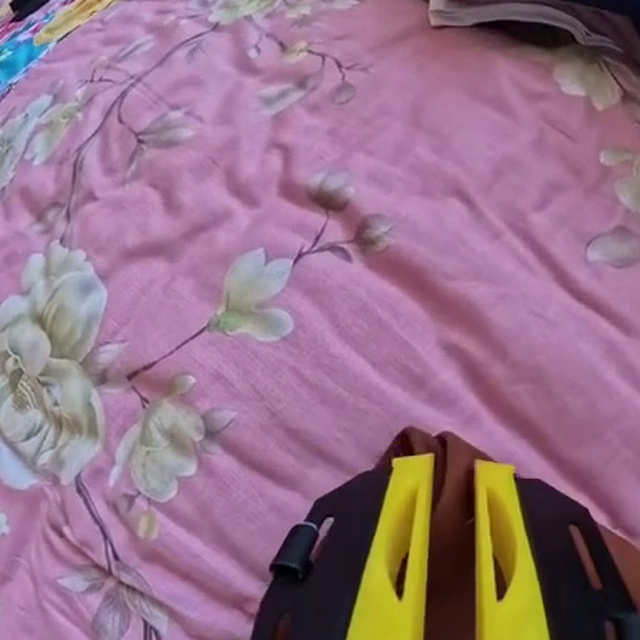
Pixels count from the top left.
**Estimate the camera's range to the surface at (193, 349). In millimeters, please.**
254 millimeters

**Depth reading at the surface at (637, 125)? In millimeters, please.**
269 millimeters

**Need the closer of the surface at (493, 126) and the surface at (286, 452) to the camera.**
the surface at (286, 452)

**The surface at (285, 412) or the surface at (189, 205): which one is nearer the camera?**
the surface at (285, 412)

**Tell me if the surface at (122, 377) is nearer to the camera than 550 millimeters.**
yes

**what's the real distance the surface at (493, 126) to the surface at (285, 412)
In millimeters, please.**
249 millimeters

